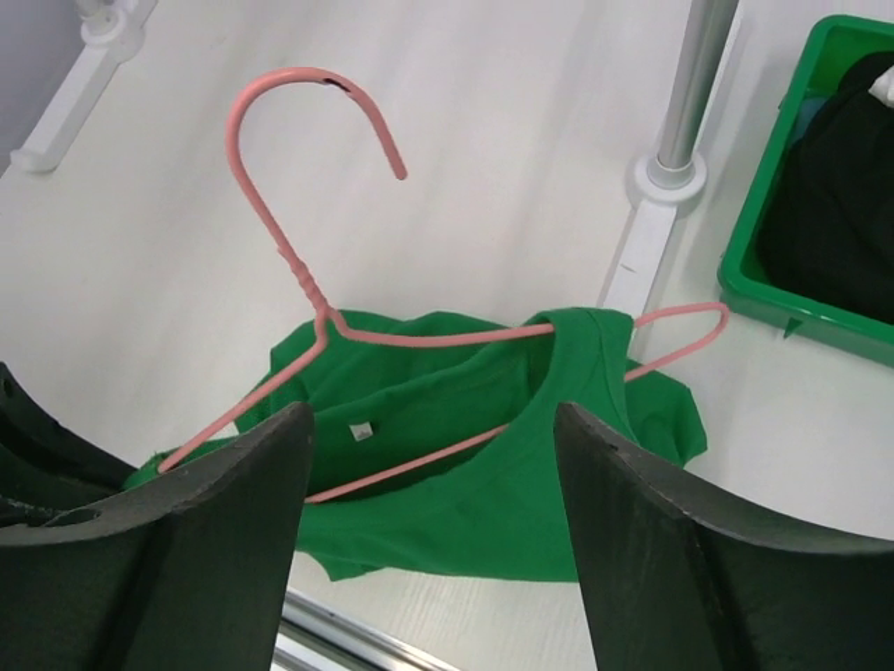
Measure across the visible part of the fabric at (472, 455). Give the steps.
Physical span ≈ 15.6 cm
Endpoints: (463, 346), (484, 576)
Apparent span = sqrt((484 - 463)^2 + (576 - 346)^2) = 231 px
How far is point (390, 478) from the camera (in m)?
0.37
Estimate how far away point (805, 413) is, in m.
0.38
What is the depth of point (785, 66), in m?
0.47
